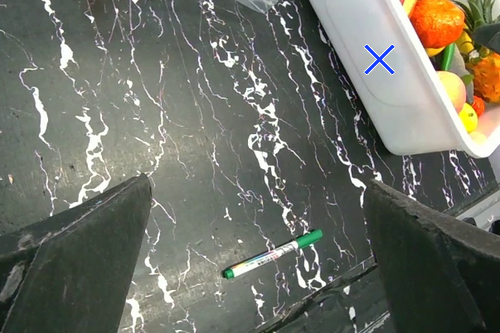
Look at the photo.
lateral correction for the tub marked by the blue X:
Right.
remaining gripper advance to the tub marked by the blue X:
320 mm.
